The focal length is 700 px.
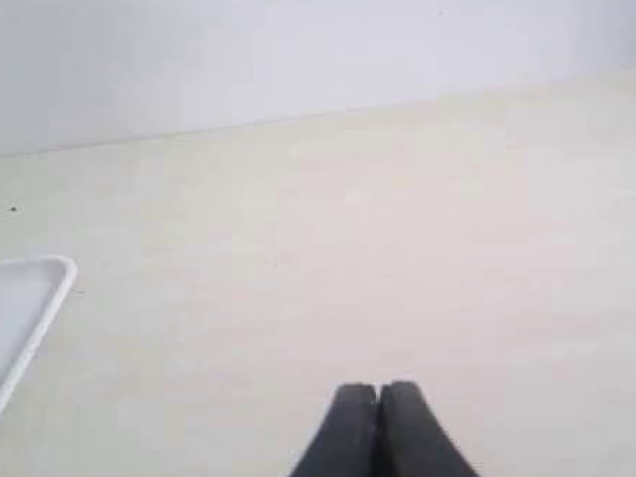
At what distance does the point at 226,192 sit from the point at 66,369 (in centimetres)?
20.0

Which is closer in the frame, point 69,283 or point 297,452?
point 297,452

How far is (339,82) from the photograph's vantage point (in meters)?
0.654

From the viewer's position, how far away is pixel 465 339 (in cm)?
38.2

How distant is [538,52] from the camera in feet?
2.075

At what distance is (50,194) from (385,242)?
29.9 cm

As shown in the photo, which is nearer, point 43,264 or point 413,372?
point 413,372

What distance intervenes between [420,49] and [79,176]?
0.320m

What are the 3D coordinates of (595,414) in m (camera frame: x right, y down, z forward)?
(0.130, 0.083, 0.325)

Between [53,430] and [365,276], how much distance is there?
194 mm

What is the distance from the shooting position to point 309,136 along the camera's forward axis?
2.054ft

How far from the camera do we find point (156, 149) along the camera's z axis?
649 mm

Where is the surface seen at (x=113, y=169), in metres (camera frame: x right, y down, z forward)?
(-0.176, -0.060, 0.626)

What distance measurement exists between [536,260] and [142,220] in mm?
292

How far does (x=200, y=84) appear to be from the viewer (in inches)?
25.98

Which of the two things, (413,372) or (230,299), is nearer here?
(413,372)

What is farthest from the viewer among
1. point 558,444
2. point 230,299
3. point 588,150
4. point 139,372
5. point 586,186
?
point 588,150

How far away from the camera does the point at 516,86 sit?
65.0cm

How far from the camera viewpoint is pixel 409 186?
0.527 m

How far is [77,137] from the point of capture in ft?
2.285

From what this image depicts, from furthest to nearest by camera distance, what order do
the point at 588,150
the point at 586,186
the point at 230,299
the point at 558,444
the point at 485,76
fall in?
the point at 485,76 → the point at 588,150 → the point at 586,186 → the point at 230,299 → the point at 558,444

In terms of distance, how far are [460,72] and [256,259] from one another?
0.295 meters

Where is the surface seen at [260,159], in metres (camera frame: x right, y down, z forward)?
(-0.048, -0.067, 0.602)
